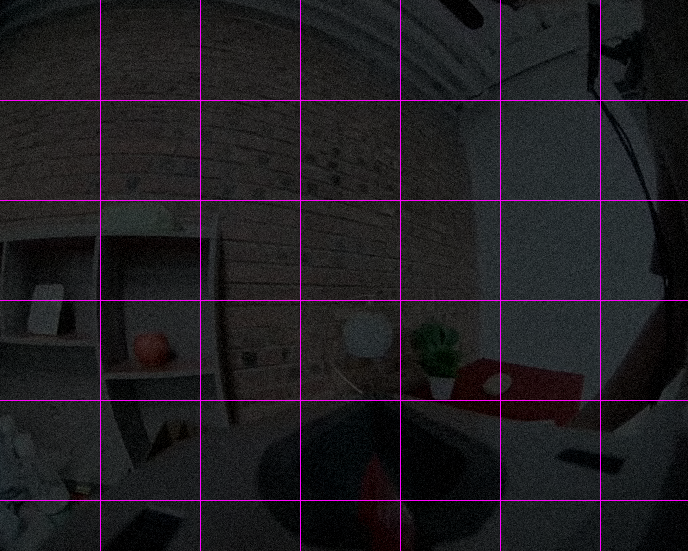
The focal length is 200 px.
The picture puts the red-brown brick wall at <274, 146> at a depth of sixty-two centimetres.
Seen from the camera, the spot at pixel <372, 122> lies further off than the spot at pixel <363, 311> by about thirty-two centimetres.
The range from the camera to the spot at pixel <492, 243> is one hundred fourteen centimetres.
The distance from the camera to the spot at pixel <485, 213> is one hundred nineteen centimetres.
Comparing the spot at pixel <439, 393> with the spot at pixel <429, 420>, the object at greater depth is the spot at pixel <439, 393>.
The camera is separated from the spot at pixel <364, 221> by seventy-seven centimetres.
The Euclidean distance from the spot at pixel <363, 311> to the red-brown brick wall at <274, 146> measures sixty centimetres.
